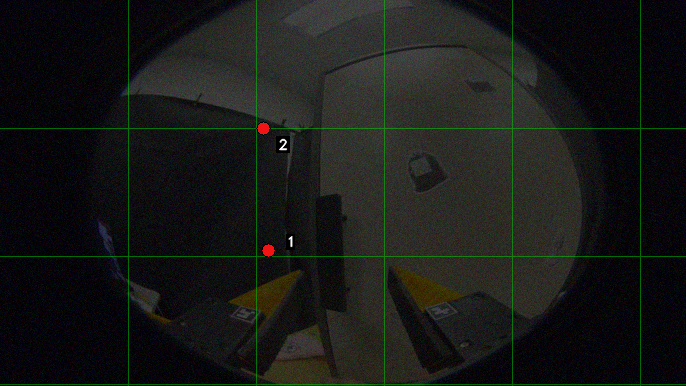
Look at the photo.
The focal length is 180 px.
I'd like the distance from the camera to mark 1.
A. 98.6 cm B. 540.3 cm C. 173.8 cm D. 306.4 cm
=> A. 98.6 cm
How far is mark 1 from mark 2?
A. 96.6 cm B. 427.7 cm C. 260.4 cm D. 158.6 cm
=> A. 96.6 cm
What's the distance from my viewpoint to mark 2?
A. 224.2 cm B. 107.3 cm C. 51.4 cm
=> B. 107.3 cm
